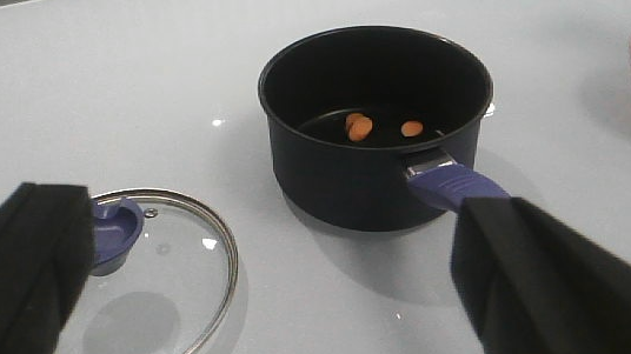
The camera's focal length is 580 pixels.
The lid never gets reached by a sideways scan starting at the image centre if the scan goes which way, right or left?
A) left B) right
B

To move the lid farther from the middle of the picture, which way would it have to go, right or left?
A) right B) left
B

